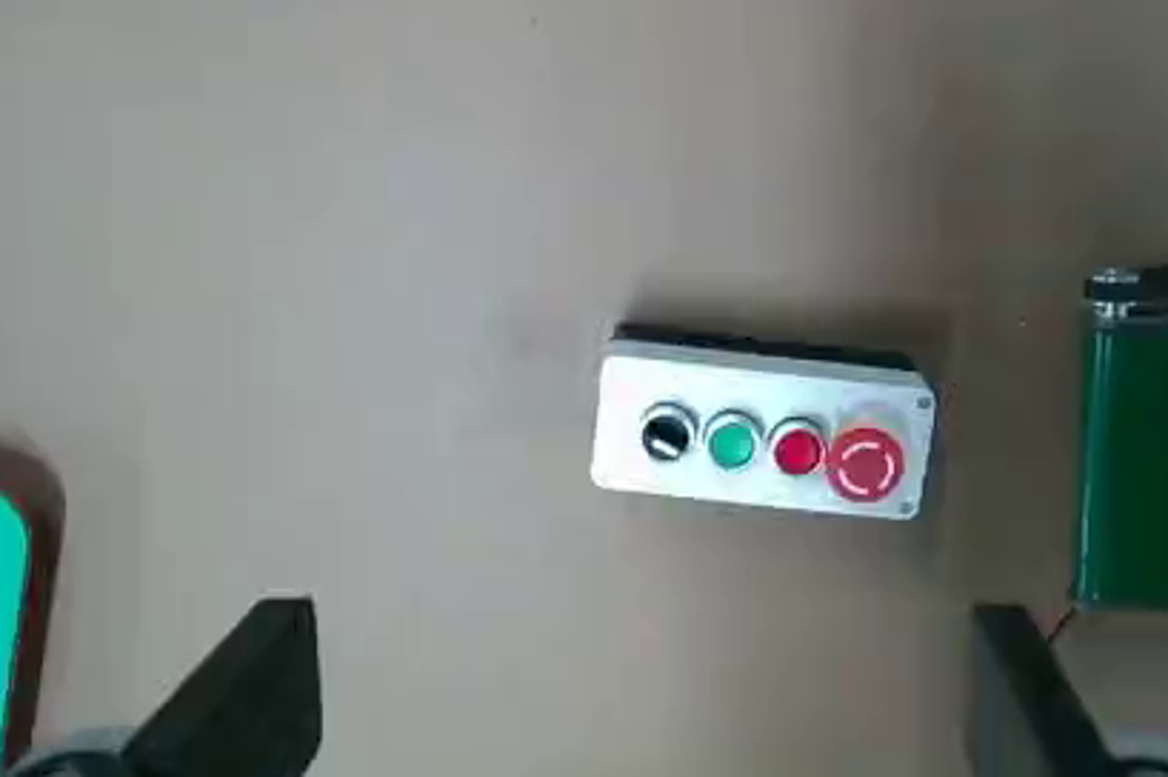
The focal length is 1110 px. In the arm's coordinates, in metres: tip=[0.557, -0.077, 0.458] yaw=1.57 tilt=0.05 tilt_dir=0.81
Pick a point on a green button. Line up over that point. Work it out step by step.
Green button: at (735, 438)
Going straight down, the gripper lands at: (678, 219)
Error right in the image ≈ 0.028 m
Error up in the image ≈ -0.101 m
Image right, in the arm's axes = (cos(yaw), sin(yaw)) = (cos(1.57), sin(1.57)) = (0.001, 1.000)
Image up, in the arm's axes = (-sin(yaw), cos(yaw)) = (-1.000, 0.001)
Move = error right × image right + error up × image up = 0.028 × (0.001, 1.000) + (-0.101) × (-1.000, 0.001) = (0.101, 0.028) m
Target = tip + move = (0.557, -0.077) + (0.101, 0.028) = (0.658, -0.049) m
Distance to move = √(0.101² + 0.028²) = 0.105 m
Lined up to begin with (within 0.02 m)? 0.105 ≥ 0.02, so no
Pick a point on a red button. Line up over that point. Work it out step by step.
Red button: at (866, 461)
Going straight down, the gripper lands at: (678, 219)
Error right in the image ≈ 0.092 m
Error up in the image ≈ -0.110 m
Image right, in the arm's axes = (cos(yaw), sin(yaw)) = (cos(1.57), sin(1.57)) = (0.001, 1.000)
Image up, in the arm's axes = (-sin(yaw), cos(yaw)) = (-1.000, 0.001)
Move = error right × image right + error up × image up = 0.092 × (0.001, 1.000) + (-0.110) × (-1.000, 0.001) = (0.110, 0.092) m
Target = tip + move = (0.557, -0.077) + (0.110, 0.092) = (0.667, 0.015) m
Distance to move = √(0.110² + 0.092²) = 0.143 m
Lined up to begin with (within 0.02 m)? 0.143 ≥ 0.02, so no
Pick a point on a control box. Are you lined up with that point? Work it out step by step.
Control box: at (803, 429)
Going straight down, the gripper lands at: (678, 219)
Error right in the image ≈ 0.062 m
Error up in the image ≈ -0.097 m
Image right, in the arm's axes = (cos(yaw), sin(yaw)) = (cos(1.57), sin(1.57)) = (0.001, 1.000)
Image up, in the arm's axes = (-sin(yaw), cos(yaw)) = (-1.000, 0.001)
Move = error right × image right + error up × image up = 0.062 × (0.001, 1.000) + (-0.097) × (-1.000, 0.001) = (0.097, 0.062) m
Target = tip + move = (0.557, -0.077) + (0.097, 0.062) = (0.654, -0.015) m
Distance to move = √(0.097² + 0.062²) = 0.115 m
Lined up (within 0.02 m)? 0.115 ≥ 0.02, so no
